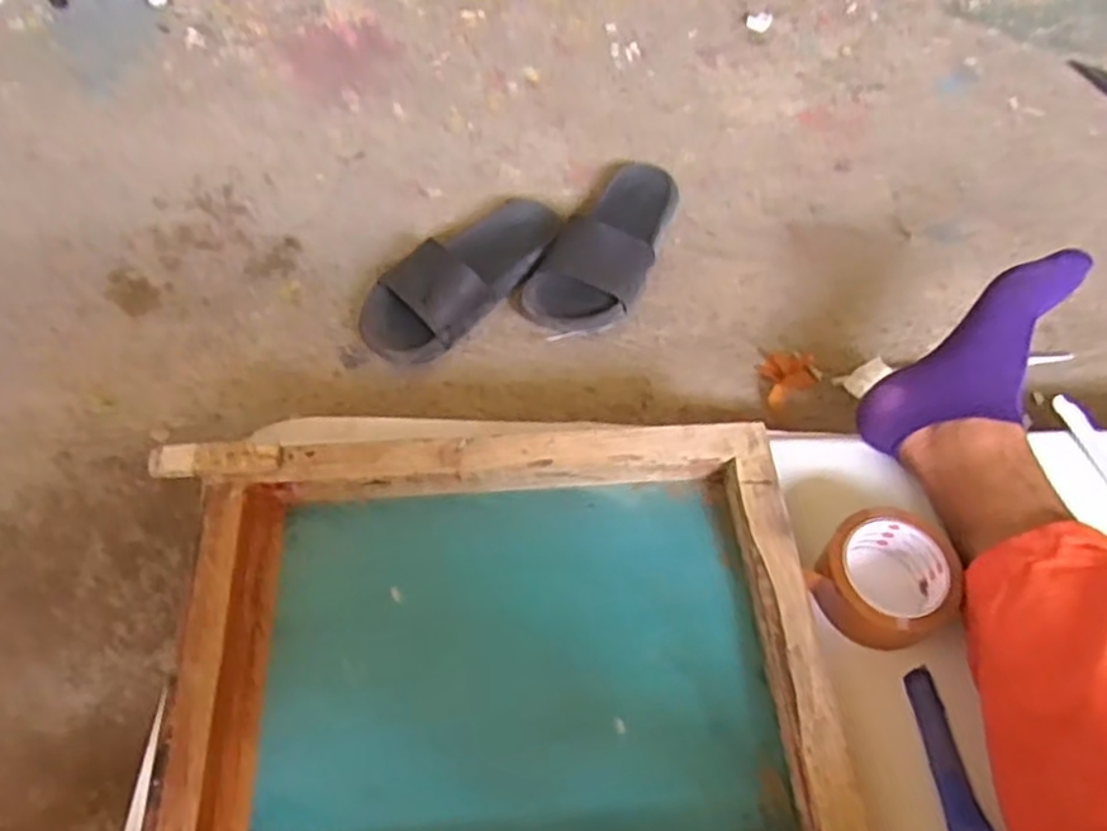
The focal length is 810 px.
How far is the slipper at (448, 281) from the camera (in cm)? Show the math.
Edge pixels: (372, 351), (536, 201)
Real size parallel to the image plane ≈ 24.8 cm
Size in the image = sqrt((536 - 372)^2 + (351 - 201)^2) = 222 px
Distance from the camera = focal length * real size / size in the image = 810 * 24.8 / 222 = 90.5 cm
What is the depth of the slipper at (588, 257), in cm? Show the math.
Edge pixels: (664, 170), (550, 328)
Real size parallel to the image plane ≈ 22.5 cm
Size in the image = sqrt((664 - 550)^2 + (328 - 170)^2) = 195 px
Distance from the camera = focal length * real size / size in the image = 810 * 22.5 / 195 = 93.5 cm
